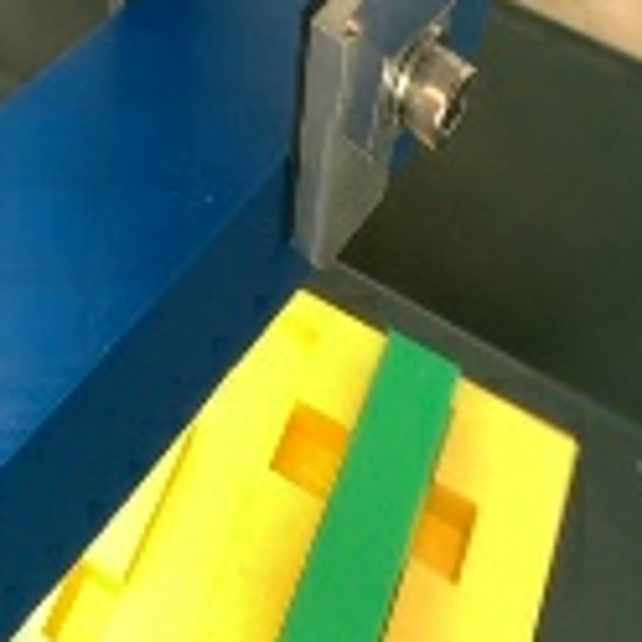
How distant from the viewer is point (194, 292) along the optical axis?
0.111 metres

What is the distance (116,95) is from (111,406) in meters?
0.039

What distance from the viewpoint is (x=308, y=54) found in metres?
0.109

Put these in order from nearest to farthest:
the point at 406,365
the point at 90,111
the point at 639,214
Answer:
the point at 90,111, the point at 406,365, the point at 639,214

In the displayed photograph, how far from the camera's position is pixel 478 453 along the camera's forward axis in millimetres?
410

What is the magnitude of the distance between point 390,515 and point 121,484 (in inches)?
10.07

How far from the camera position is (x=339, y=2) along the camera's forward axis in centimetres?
10.7

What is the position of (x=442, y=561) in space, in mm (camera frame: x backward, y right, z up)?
(-411, 58, -88)

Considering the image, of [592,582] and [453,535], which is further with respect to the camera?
[592,582]

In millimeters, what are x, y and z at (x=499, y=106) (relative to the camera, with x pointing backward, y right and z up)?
(-428, 90, 83)

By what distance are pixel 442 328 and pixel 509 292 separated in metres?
0.045

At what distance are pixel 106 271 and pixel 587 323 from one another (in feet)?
1.328

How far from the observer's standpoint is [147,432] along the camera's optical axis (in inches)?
4.58

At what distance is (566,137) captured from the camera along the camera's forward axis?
1.386 feet

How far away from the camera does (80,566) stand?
0.364 m

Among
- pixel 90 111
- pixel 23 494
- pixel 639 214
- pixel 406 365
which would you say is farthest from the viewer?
pixel 639 214

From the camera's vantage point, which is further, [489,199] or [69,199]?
[489,199]

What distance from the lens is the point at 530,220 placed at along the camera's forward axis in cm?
45.2

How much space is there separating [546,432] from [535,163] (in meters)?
0.103

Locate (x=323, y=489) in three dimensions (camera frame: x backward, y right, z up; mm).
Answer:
(-420, 0, -64)

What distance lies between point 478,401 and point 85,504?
1.093 feet

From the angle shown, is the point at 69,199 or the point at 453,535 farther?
the point at 453,535

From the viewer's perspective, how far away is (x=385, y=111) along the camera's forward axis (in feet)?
0.379
